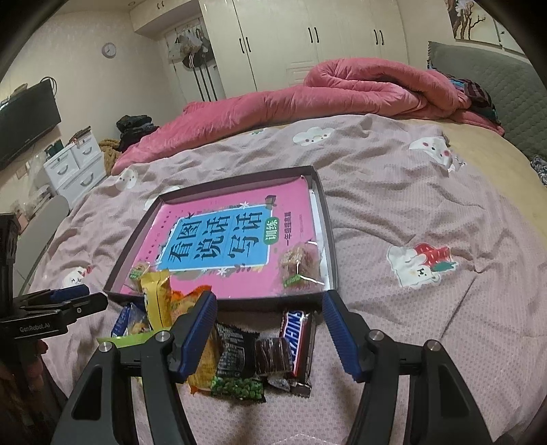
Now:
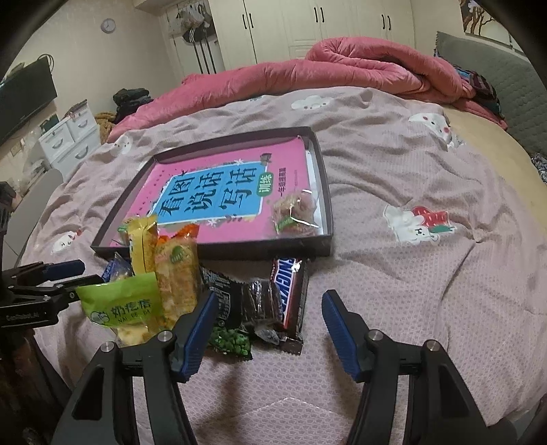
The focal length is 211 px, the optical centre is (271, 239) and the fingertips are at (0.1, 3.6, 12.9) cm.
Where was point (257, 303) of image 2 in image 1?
[269, 358]
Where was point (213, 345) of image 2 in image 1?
[230, 392]
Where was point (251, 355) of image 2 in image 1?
[264, 399]
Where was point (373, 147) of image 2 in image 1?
[376, 185]
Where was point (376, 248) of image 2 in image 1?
[379, 297]
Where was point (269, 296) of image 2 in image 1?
[280, 351]
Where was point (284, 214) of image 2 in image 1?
[291, 271]
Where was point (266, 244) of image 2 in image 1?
[275, 300]
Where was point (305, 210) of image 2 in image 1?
[311, 264]
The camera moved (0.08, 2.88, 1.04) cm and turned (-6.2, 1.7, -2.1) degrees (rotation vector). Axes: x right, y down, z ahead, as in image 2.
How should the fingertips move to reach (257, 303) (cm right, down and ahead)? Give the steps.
Match in image 1: (269, 358)
Lens distortion: too large to triangulate
Estimated depth ≈ 13.2 cm
Right of the camera = (x - centre x) · depth / focal length = (257 - 271) · 13.2 / 211 = -0.9 cm
Down from the camera = (y - centre y) · depth / focal length = (303 - 239) · 13.2 / 211 = 4.0 cm
Offset = (right, down, depth) - fingertips = (-0.9, 4.0, 13.2) - (0.1, 3.6, 12.9) = (-1.0, 0.4, 0.3) cm
Between the fingers? yes
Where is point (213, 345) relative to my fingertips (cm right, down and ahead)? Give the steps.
Match in image 1: (230, 392)
Lens distortion: too large to triangulate
Estimated depth ≈ 12.8 cm
Right of the camera ≈ -4.0 cm
Down from the camera ≈ 7.3 cm
Offset = (right, down, depth) - fingertips = (-4.0, 7.3, 12.8) - (0.1, 3.6, 12.9) = (-4.1, 3.7, -0.1) cm
Between the fingers? no
